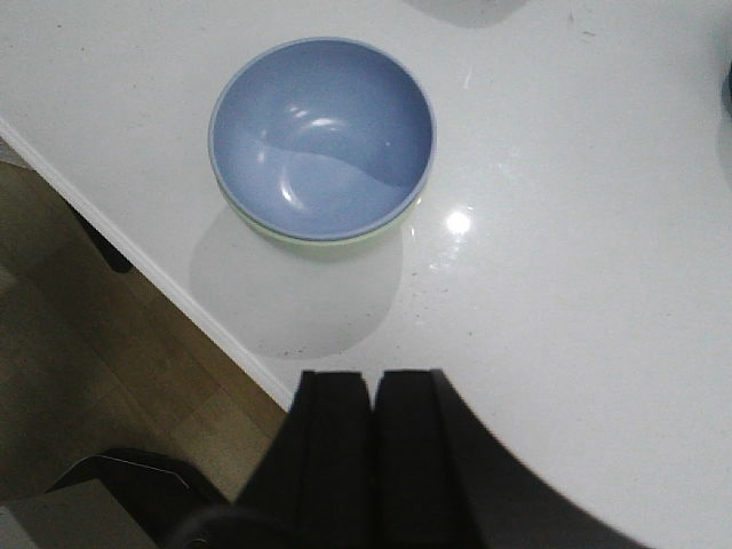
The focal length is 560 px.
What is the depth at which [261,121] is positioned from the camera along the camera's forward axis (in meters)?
0.368

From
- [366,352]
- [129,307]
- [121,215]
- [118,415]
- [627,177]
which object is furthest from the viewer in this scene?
[129,307]

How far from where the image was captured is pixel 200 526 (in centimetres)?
7.4

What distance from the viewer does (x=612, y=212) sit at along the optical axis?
40.1cm

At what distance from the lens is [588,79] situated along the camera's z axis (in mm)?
460

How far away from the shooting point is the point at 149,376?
1.078m

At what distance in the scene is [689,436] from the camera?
13.03 inches

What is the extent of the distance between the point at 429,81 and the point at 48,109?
294 mm

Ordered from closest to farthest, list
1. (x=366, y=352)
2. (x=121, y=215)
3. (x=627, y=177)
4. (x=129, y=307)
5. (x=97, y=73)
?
(x=366, y=352) → (x=121, y=215) → (x=627, y=177) → (x=97, y=73) → (x=129, y=307)

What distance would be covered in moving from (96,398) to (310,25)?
861 mm

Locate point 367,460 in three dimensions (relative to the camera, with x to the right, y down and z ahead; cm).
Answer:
(0.1, 3.2, 8.9)

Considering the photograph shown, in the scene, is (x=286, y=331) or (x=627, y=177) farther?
(x=627, y=177)

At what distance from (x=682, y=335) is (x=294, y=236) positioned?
0.826 ft

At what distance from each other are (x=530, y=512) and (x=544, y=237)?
33.6cm

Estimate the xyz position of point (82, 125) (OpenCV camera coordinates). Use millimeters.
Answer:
(-209, -102, 424)

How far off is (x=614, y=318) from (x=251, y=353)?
0.232 metres

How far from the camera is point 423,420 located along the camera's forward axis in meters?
0.100

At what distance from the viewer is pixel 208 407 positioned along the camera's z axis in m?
1.052

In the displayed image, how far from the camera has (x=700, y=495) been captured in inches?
12.44

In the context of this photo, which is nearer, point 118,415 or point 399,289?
point 399,289

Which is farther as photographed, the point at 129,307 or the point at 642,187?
the point at 129,307

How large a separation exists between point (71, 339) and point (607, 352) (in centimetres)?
104.8

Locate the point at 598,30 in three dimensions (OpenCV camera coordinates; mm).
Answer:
(203, -198, 488)
